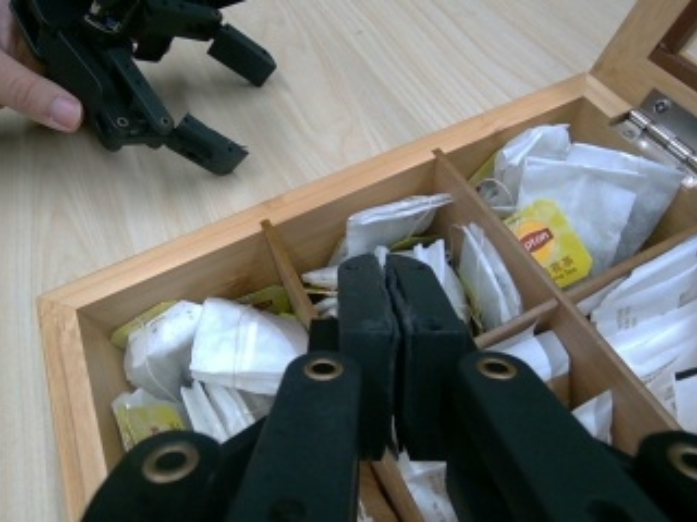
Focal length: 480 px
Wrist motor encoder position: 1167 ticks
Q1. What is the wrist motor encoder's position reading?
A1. 1167 ticks

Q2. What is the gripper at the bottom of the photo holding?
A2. Nothing that can be seen

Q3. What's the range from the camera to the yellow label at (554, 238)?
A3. 0.170 metres.

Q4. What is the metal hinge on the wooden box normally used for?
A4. Letting the lid open and close

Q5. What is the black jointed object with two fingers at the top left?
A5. Another robot gripper

